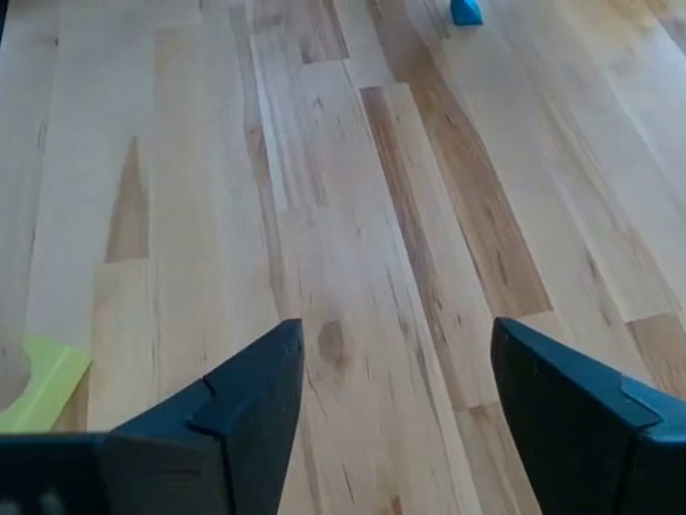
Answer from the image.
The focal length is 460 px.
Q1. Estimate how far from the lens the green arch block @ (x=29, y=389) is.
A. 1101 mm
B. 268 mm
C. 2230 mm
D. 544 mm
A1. B.

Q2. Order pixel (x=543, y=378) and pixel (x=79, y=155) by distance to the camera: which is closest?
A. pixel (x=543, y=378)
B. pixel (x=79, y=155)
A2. A.

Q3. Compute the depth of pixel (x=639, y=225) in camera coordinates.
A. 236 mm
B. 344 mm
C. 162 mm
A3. B.

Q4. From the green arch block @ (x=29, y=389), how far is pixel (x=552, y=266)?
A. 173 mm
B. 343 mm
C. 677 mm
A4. B.

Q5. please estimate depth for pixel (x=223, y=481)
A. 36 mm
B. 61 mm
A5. B.

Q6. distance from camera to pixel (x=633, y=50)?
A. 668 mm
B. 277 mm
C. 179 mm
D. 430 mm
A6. D.

